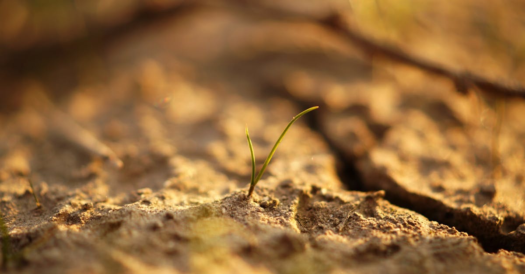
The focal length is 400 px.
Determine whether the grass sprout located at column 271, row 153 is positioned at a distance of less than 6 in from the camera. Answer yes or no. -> Yes
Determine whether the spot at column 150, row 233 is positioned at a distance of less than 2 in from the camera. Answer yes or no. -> No
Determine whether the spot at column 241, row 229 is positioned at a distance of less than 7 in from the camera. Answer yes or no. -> Yes
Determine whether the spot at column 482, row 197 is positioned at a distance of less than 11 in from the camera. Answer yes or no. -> Yes
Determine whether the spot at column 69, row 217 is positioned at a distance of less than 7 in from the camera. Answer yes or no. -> Yes
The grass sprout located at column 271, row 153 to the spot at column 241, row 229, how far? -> Roughly 22 mm
